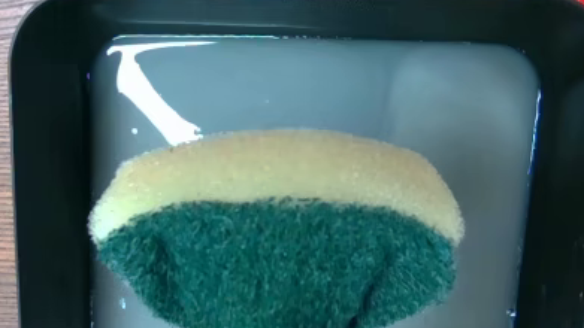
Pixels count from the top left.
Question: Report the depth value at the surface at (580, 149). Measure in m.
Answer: 0.152 m

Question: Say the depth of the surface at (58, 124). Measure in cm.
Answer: 17.9 cm

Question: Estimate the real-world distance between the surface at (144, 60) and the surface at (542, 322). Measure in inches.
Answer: 6.9 in

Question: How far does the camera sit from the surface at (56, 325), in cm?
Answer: 18.5 cm

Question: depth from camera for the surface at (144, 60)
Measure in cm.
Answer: 19.1 cm

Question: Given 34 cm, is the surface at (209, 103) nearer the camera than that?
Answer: Yes

